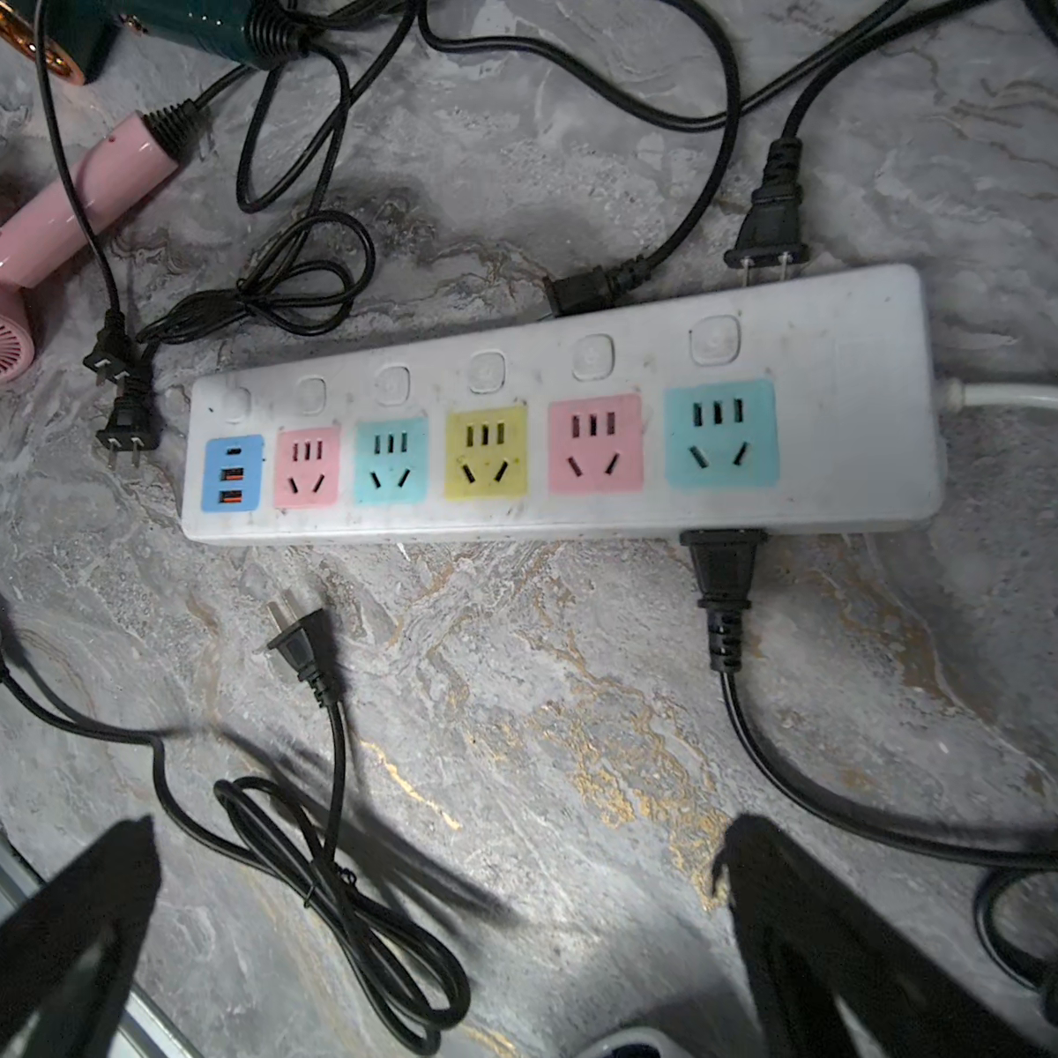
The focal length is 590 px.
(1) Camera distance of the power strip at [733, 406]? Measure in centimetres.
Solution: 20.2
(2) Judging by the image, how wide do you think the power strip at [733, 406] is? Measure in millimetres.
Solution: 79
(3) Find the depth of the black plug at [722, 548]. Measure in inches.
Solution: 8.0
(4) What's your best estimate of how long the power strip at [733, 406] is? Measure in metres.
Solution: 0.296
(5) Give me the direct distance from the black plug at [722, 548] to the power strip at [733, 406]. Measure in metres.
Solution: 0.046
